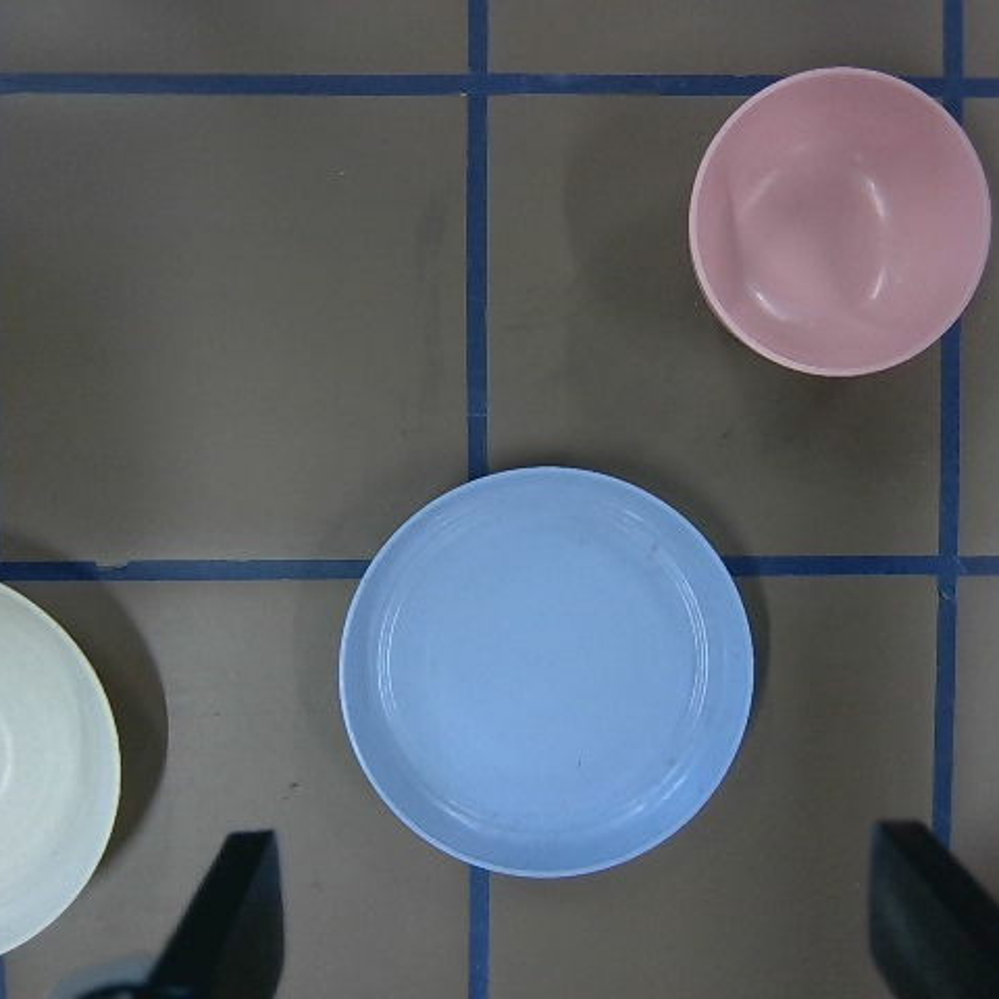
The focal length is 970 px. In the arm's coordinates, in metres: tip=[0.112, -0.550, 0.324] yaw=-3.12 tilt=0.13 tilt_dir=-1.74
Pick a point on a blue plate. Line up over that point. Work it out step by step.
Blue plate: pixel (546, 646)
Going straight down, the gripper lands at: (508, 626)
Error right in the picture ~ 0.019 m
Error up in the picture ~ -0.010 m
Picture right, in the arm's axes = (cos(yaw), sin(yaw)) = (cos(-3.12), sin(-3.12)) = (-1.000, -0.022)
Picture up, in the arm's axes = (-sin(yaw), cos(yaw)) = (0.022, -1.000)
Move = error right * picture right + error up * picture up = 0.019 * (-1.000, -0.022) + (-0.010) * (0.022, -1.000) = (-0.019, 0.010) m
Target = tip + move = (0.112, -0.550) + (-0.019, 0.010) = (0.093, -0.540) m
Distance to move = sqrt((-0.019)**2 + 0.010**2) = 0.021 m
Lined up already (within 0.02 m)? 0.021 >= 0.02, so no
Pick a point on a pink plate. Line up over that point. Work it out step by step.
Pink plate: pixel (841, 217)
Going straight down, the gripper lands at: (508, 626)
Error right in the picture ~ 0.169 m
Error up in the picture ~ 0.199 m
Picture right, in the arm's axes = (cos(yaw), sin(yaw)) = (cos(-3.12), sin(-3.12)) = (-1.000, -0.022)
Picture up, in the arm's axes = (-sin(yaw), cos(yaw)) = (0.022, -1.000)
Move = error right * picture right + error up * picture up = 0.169 * (-1.000, -0.022) + 0.199 * (0.022, -1.000) = (-0.165, -0.203) m
Target = tip + move = (0.112, -0.550) + (-0.165, -0.203) = (-0.053, -0.753) m
Distance to move = sqrt((-0.165)**2 + (-0.203)**2) = 0.262 m
Lined up already (within 0.02 m)? 0.262 >= 0.02, so no
